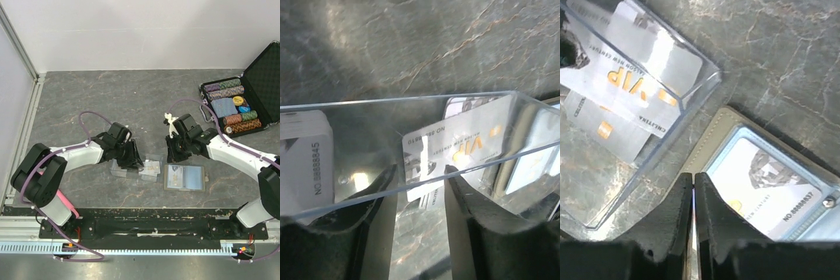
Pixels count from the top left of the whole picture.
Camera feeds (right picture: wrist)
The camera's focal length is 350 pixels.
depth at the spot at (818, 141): 18.8 cm
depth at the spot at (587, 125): 23.6 cm
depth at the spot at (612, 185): 25.0 cm
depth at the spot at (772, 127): 19.4 cm
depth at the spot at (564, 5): 20.7 cm
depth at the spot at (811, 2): 16.4 cm
